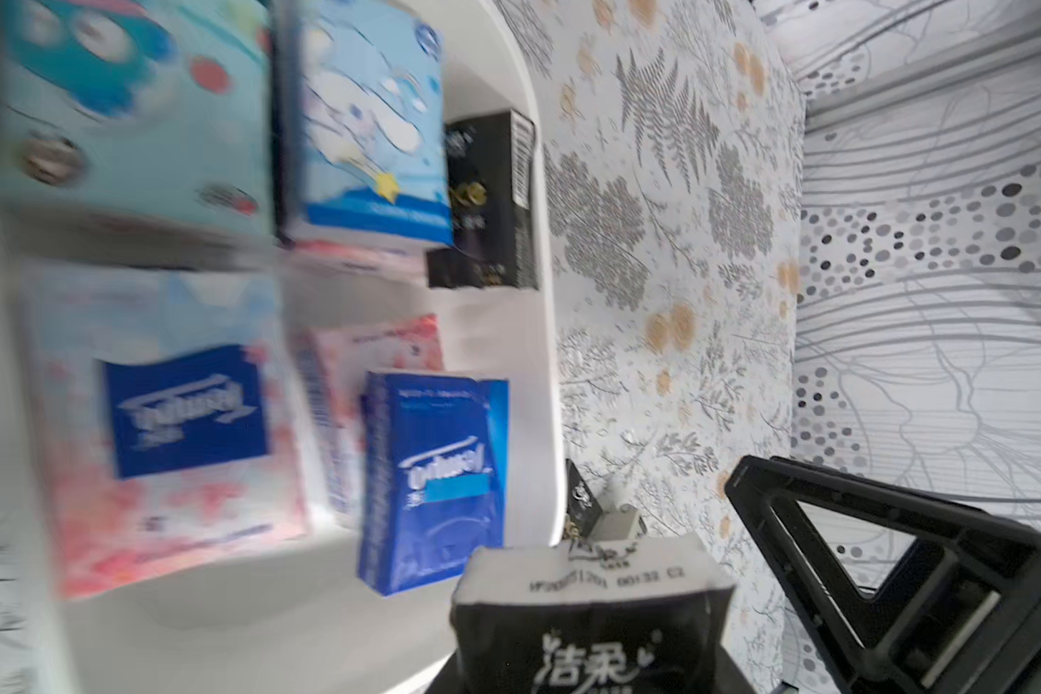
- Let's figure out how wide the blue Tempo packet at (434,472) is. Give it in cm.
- That'd be about 5 cm.
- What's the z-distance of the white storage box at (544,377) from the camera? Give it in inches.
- It's roughly 9 in from the lens.
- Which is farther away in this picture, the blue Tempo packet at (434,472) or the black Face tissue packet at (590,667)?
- The blue Tempo packet sits farther back.
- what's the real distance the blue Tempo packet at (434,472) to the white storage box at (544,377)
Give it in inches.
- My estimate is 3 in.
